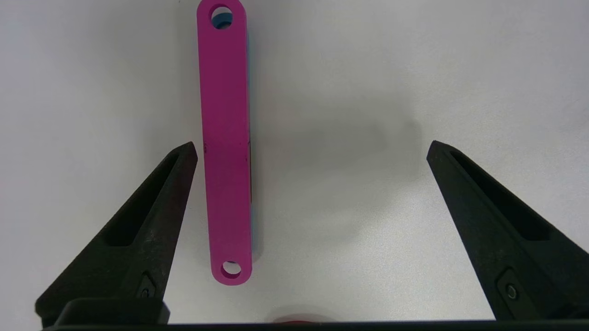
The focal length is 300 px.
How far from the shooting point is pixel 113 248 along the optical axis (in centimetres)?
7.2

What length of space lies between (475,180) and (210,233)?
0.361 feet

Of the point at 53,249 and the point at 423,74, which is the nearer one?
the point at 423,74

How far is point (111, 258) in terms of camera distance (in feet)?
0.230

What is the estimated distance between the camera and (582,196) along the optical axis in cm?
14.4

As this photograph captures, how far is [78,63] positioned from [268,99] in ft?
0.298

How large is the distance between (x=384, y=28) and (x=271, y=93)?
5.7cm

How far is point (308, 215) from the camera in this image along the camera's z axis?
0.492 feet

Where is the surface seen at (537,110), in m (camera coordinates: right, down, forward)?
(0.113, -0.024, 0.136)

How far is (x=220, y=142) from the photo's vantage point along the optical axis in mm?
128

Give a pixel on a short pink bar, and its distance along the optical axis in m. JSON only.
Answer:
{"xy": [226, 142], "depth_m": 0.128}

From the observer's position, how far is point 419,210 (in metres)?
0.148

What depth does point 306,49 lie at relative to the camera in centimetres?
13.3

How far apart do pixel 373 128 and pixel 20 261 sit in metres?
0.201

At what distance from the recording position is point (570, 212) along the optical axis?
14.6 centimetres

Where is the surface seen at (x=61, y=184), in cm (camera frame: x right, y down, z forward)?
(-11.8, 1.1, 15.1)

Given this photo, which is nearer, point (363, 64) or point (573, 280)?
point (573, 280)

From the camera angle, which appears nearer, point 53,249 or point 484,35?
point 484,35
